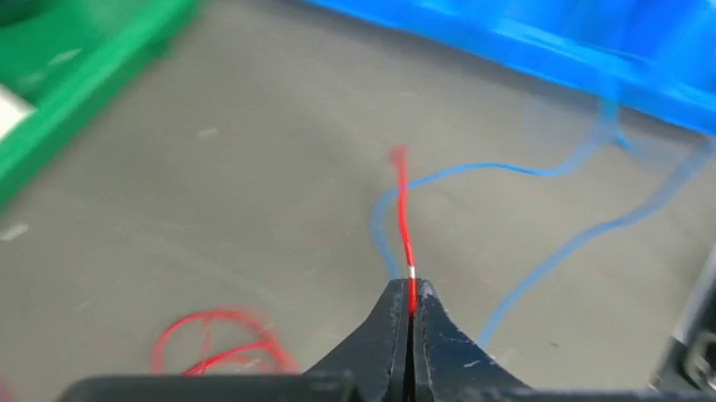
A hand reaching in from which edge of the photo is less likely to knock the blue bin @ (676, 21), right or left? Answer: left
Pushing the blue bin @ (676, 21) from its left side in the image, would it travel toward the middle or the edge of the photo? Answer: the edge
